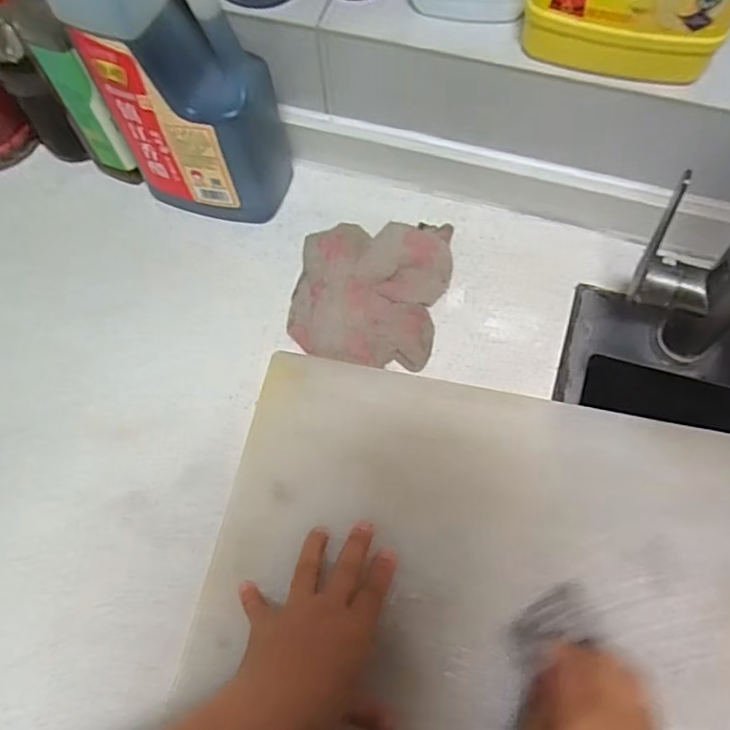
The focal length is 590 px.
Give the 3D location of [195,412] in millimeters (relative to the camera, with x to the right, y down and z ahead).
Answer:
(-147, 43, 513)

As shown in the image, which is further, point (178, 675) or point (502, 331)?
point (502, 331)

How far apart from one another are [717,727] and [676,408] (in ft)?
0.94

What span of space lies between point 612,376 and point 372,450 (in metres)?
0.26

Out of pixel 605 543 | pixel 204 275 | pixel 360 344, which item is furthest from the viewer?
pixel 204 275

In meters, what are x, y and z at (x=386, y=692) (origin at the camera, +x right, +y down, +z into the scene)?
(0.016, 0.237, 0.407)

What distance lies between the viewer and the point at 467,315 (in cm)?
54.9

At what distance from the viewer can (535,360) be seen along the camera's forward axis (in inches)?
20.76

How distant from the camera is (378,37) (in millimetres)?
517

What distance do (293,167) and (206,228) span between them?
110 mm

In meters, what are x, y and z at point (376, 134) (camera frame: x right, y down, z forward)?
(0.011, -0.217, 0.585)

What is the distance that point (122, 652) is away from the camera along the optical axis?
417mm

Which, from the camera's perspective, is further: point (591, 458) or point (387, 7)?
point (387, 7)

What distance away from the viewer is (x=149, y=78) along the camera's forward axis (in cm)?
47.2

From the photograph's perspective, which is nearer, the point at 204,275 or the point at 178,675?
the point at 178,675

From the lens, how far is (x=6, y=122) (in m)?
0.62

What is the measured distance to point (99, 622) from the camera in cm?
43.2

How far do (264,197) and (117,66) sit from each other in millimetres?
160

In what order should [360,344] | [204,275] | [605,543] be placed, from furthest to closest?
[204,275]
[360,344]
[605,543]

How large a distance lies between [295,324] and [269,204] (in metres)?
0.14

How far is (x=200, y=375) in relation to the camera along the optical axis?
0.53m

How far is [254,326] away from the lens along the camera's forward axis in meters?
0.55

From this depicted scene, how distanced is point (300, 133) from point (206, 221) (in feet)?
0.42
